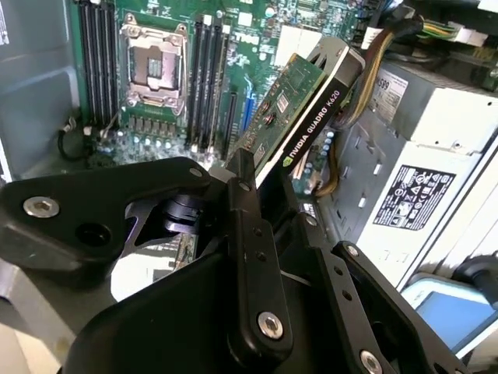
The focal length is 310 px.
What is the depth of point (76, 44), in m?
0.343
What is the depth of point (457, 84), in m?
0.258
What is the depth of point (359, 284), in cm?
10.3
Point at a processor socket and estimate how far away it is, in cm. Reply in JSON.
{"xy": [156, 58], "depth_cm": 34.9}
